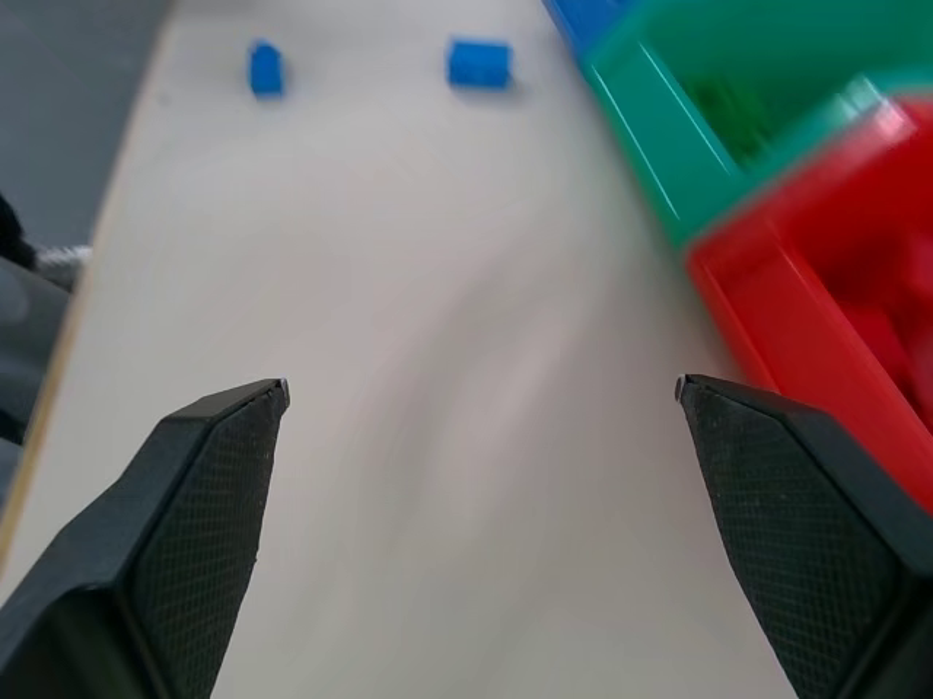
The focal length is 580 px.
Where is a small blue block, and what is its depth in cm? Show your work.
Pixel: (477, 64)
Edges: (447, 62), (508, 66)
Size in pixels = √((508 - 447)² + (66 - 62)²) = 61 px
Physical size ≈ 3.1 cm
Distance from the camera = focal length × physical size / size in pixels = 580 × 3.1 / 61 = 29.5 cm
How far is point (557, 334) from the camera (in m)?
0.207
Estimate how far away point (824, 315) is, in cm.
15.9
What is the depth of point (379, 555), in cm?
15.7
